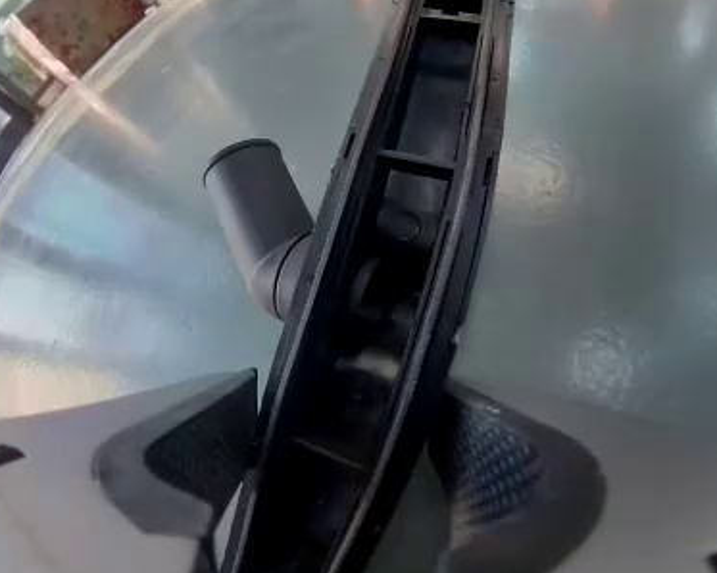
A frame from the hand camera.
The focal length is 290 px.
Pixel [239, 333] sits 14.7 centimeters from the camera.
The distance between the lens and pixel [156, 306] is 16.9 centimeters.
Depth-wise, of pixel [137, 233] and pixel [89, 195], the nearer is pixel [137, 233].
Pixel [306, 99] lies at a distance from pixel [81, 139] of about 50.8 centimeters.
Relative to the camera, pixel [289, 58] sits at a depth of 20.8 centimeters.
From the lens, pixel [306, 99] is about 18.0 centimeters away.
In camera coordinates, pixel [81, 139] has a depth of 35.1 centimeters.
